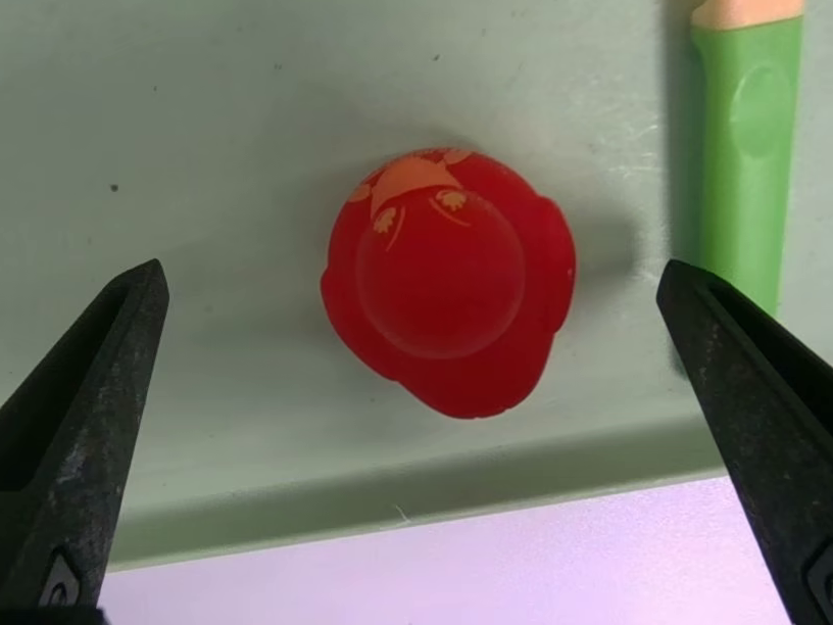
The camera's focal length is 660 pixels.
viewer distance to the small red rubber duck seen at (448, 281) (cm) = 10.1
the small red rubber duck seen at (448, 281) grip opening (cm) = 4.8
